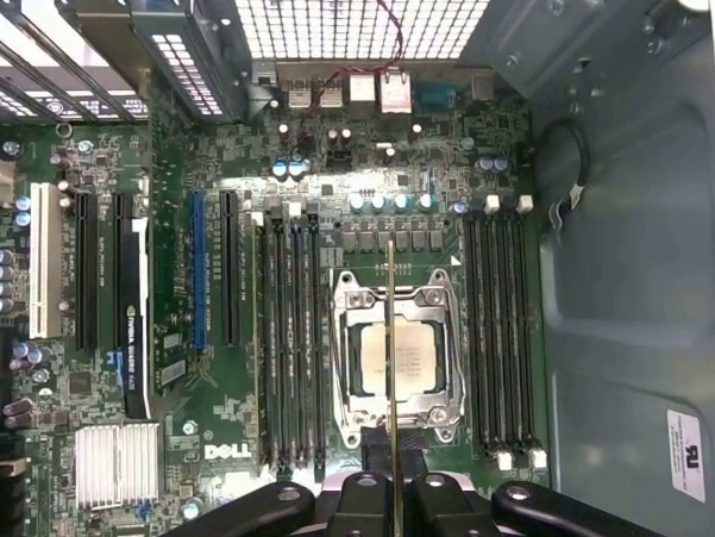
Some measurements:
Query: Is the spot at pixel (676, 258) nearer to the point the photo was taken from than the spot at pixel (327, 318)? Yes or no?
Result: yes
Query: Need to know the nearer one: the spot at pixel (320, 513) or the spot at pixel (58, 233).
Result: the spot at pixel (320, 513)
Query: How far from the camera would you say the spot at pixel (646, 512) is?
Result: 197 mm
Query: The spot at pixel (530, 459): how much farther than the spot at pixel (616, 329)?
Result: 48 mm
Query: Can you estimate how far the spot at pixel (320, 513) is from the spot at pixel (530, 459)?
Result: 197 mm
